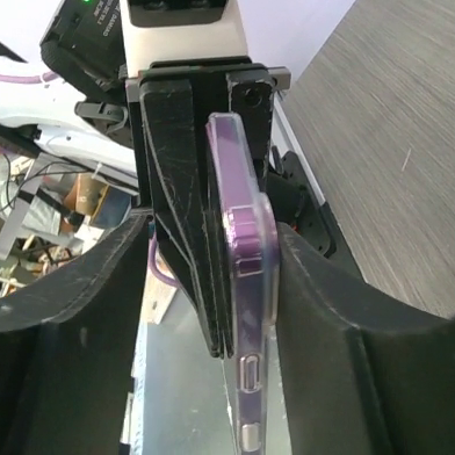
<question>Measure the sideways offset of the purple phone from the jaws. Report lengths in m. Use a full sentence.</question>
<answer>With respect to the gripper tips, the lateral displacement of the purple phone is 0.013 metres right.</answer>
<question>If I'm looking through this camera, how far away is the purple phone? Report lengths in m. Use a full sentence.</question>
<answer>The distance from the camera to the purple phone is 0.121 metres.</answer>
